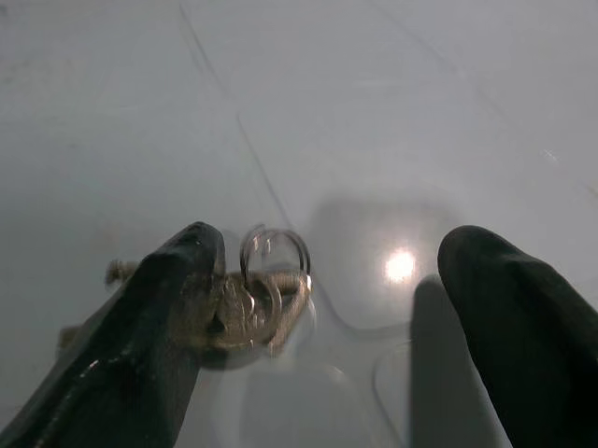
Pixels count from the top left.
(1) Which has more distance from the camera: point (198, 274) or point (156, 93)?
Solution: point (156, 93)
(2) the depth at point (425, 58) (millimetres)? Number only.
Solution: 196
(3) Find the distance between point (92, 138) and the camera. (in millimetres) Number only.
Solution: 145
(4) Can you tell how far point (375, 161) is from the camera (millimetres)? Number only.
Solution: 144
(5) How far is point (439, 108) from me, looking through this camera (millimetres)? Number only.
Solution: 169
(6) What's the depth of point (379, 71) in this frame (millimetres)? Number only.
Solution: 186
